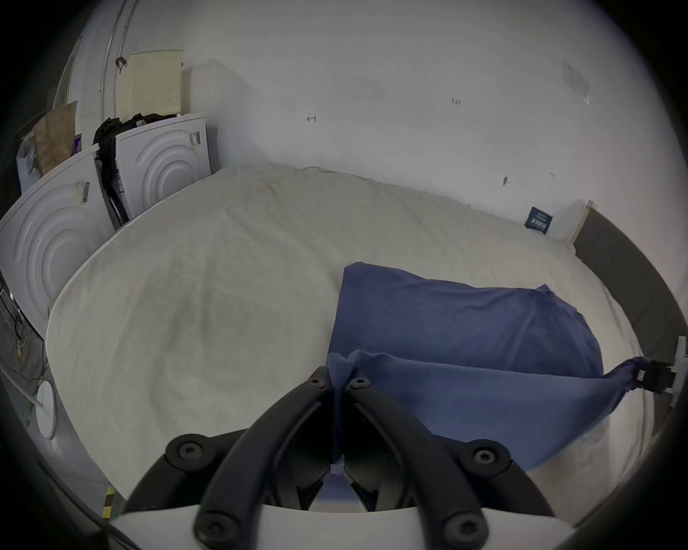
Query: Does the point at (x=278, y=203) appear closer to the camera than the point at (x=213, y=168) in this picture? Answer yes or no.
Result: Yes.
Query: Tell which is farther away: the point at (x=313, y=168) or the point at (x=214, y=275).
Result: The point at (x=313, y=168).
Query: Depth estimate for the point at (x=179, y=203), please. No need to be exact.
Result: 54 centimeters.
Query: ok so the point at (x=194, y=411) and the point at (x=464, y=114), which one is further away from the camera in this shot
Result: The point at (x=464, y=114).
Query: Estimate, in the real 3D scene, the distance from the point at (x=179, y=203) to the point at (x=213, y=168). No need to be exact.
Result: 78 centimeters.
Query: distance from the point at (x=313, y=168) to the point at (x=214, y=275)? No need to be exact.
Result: 77 centimeters.
